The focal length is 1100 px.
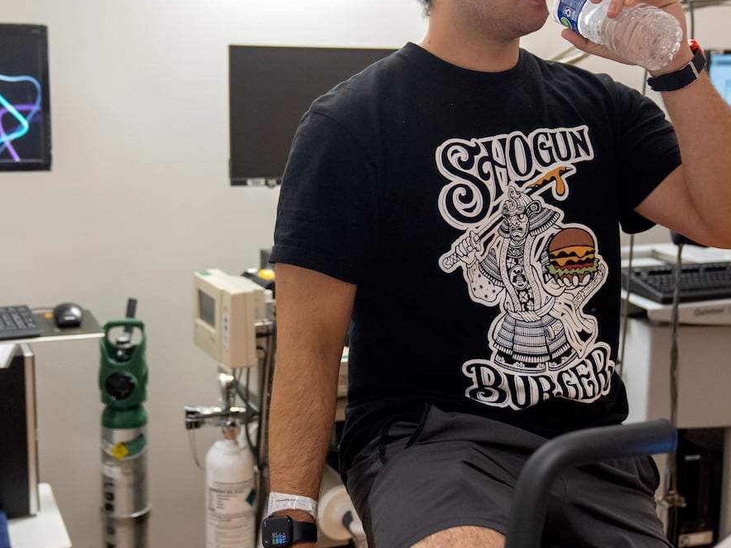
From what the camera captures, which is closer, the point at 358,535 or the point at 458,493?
the point at 458,493

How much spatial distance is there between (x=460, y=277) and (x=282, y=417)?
0.30m

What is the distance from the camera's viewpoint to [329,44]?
2.96 meters

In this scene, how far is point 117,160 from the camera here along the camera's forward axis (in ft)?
9.16

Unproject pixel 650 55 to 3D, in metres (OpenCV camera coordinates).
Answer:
(0.36, -0.28, 1.39)

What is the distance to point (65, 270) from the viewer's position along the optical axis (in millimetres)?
2791

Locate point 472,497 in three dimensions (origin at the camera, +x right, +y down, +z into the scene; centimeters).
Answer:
(13, 27, 133)

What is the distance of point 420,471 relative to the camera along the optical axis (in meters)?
1.38

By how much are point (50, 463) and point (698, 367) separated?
1.68m

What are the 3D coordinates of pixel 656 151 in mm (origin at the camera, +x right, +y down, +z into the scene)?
(435, -182, 1634)

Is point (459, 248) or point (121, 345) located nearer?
point (459, 248)

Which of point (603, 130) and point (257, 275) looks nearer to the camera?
point (603, 130)

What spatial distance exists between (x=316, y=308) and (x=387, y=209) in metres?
0.17

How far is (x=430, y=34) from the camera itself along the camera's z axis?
163 centimetres

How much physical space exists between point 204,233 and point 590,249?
1.56 meters

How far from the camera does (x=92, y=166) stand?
2.77m

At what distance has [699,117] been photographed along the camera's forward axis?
57.9 inches

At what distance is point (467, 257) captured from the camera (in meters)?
1.49

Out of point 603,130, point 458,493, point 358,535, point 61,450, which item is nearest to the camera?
point 458,493

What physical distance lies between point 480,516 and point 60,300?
176 cm

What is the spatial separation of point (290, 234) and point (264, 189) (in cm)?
154

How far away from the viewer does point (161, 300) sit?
2.91 meters

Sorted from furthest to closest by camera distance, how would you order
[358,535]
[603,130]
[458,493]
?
[358,535]
[603,130]
[458,493]
